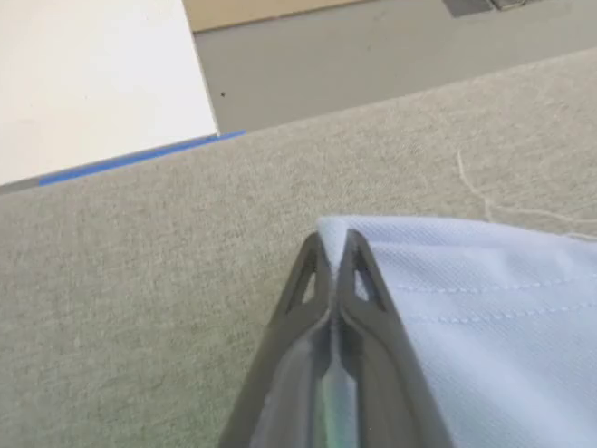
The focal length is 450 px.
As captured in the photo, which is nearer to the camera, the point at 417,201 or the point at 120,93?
the point at 417,201

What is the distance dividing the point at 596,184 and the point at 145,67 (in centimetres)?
41.7

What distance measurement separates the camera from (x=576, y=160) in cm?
15.5

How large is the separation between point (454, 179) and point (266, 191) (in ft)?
0.216

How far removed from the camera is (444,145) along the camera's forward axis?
0.161 m

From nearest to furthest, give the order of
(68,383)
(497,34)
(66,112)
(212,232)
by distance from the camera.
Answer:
1. (68,383)
2. (212,232)
3. (66,112)
4. (497,34)

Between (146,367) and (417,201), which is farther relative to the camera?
(417,201)

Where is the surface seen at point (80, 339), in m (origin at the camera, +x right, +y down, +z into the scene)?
(-0.063, 0.033, 0.130)

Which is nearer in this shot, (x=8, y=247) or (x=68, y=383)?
(x=68, y=383)

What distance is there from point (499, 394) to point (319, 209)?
3.00 inches

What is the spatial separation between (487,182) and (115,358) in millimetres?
131

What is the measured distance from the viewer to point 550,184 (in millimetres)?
150

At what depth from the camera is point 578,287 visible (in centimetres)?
13.2

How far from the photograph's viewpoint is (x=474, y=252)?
0.136 meters

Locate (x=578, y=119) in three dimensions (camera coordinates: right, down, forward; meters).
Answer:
(0.109, -0.041, 0.165)

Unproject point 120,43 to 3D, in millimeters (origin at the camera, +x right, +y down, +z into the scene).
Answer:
(-184, -187, 458)

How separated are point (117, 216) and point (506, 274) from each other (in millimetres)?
127

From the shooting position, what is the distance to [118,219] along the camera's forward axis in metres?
0.151

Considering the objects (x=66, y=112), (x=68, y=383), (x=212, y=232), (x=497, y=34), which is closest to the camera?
(x=68, y=383)

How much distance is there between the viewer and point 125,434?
11.8 cm

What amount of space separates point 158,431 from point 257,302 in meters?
0.043

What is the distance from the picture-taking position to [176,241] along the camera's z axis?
5.70 inches

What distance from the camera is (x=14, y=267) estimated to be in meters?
0.143
